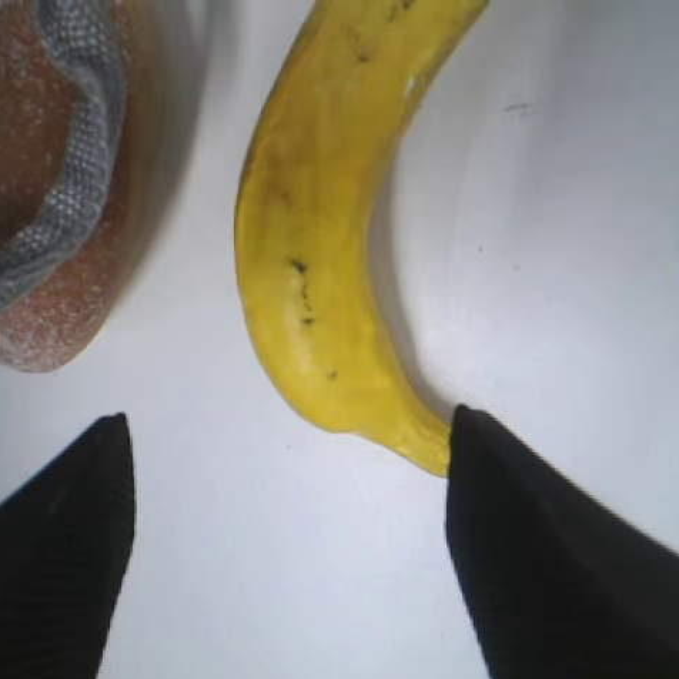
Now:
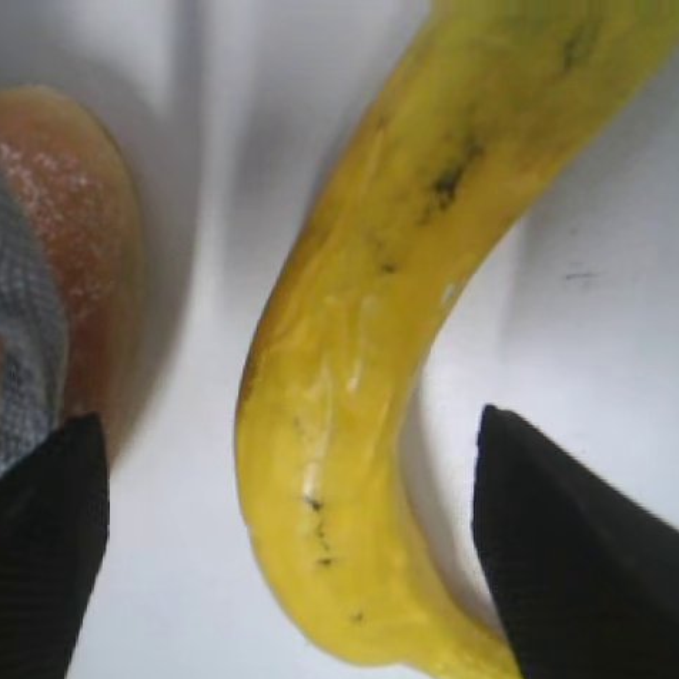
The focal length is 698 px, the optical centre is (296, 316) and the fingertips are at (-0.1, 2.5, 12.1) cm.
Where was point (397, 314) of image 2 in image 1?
[369, 100]
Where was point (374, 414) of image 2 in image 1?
[349, 189]
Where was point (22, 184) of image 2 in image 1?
out of view
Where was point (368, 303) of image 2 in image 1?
[346, 89]
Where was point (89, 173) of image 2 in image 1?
out of view
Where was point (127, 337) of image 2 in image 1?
[146, 141]
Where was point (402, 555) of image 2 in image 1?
[370, 324]
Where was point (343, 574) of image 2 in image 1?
[321, 333]
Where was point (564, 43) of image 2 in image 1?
out of view
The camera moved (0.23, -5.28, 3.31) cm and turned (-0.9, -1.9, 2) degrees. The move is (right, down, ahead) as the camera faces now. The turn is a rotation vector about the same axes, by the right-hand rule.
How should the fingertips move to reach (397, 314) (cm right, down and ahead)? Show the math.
In image 1: (369, 100)
Lens distortion: small
With the camera's turn undone = (369, 100) rotated by (0.9, 1.9, -2) degrees = (385, 84)
Disparity in y = 84 − 314 = -230 px
Pixels from centre = 84 − 316 = -232 px
Depth = (focal length × move down − pixels from centre × move ahead) / disparity = (698 × (-5.28) − (-232) × 3.31) / (-230) = (-3685.44 − (-767.92)) / (-230) = -2917.52 / (-230) = 12.7 cm
Right of the camera = (x − centre x) × depth / focal length = (397 − 296) × 12.7 / 698 = 1.8 cm
Down from the camera = (y − centre y) × depth / focal length = (314 − 316) × 12.7 / 698 = 0.0 cm
Offset = (right, down, depth) − fingertips = (1.8, 0.0, 12.7) − (-0.1, 2.5, 12.1) = (1.9, -2.5, 0.6) cm
Between the fingers? no
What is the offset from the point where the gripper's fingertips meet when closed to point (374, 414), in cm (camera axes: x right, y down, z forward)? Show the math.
In image 1: (349, 189)
Lens distortion: small
With the camera's turn undone = (349, 189) rotated by (0.9, 1.9, -2) degrees = (368, 175)
Disparity in y = 175 − 414 = -239 px
Pixels from centre = 175 − 316 = -141 px
Depth = (focal length × move down − pixels from centre × move ahead) / disparity = (698 × (-5.28) − (-141) × 3.31) / (-239) = (-3685.44 − (-466.71)) / (-239) = -3218.73 / (-239) = 13.5 cm
Right of the camera = (x − centre x) × depth / focal length = (374 − 296) × 13.5 / 698 = 1.5 cm
Down from the camera = (y − centre y) × depth / focal length = (414 − 316) × 13.5 / 698 = 1.9 cm
Offset = (right, down, depth) − fingertips = (1.5, 1.9, 13.5) − (-0.1, 2.5, 12.1) = (1.6, -0.6, 1.4) cm
Between the fingers? maybe
